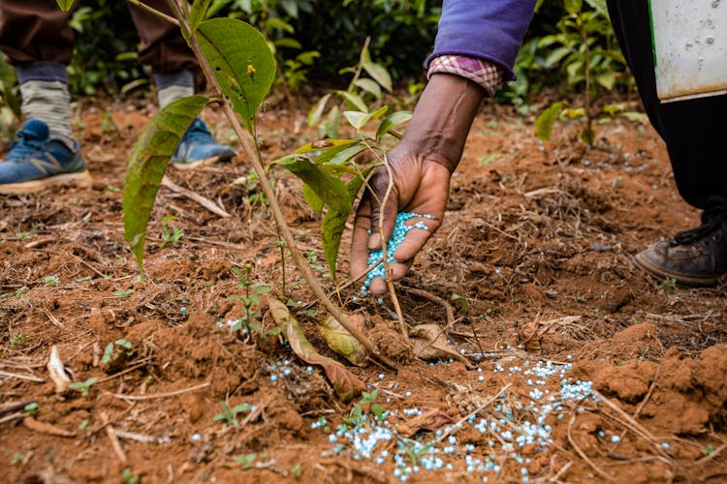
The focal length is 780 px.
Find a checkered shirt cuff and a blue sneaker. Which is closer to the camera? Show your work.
Checkered shirt cuff: pixel (468, 70), depth ≈ 96.9 cm
Blue sneaker: pixel (200, 147), depth ≈ 153.7 cm
Comparison: 96.9 < 153.7
Answer: checkered shirt cuff
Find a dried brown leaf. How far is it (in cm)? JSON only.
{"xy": [313, 356], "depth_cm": 79.2}
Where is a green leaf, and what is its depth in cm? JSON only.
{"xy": [154, 166], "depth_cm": 72.9}
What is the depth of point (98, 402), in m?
0.73
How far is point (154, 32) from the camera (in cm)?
146.7
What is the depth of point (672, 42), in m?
0.88
